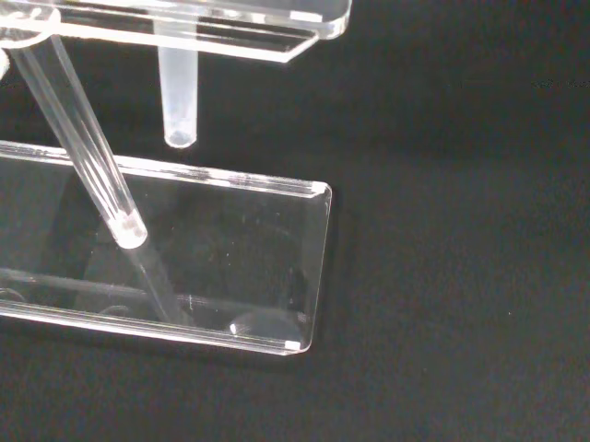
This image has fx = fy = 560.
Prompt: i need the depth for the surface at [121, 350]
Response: About 26.6 centimeters

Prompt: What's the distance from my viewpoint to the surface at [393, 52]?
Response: About 37.0 centimeters

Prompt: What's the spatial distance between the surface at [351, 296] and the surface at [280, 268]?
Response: About 3.9 centimeters

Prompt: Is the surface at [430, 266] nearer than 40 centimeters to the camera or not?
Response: Yes

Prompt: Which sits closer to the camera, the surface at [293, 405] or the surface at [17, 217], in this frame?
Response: The surface at [293, 405]

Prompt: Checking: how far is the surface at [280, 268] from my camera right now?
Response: About 28.7 centimeters

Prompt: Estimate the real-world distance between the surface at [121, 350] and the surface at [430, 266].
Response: About 15.9 centimeters

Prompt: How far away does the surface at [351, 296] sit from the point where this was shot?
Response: About 28.3 centimeters

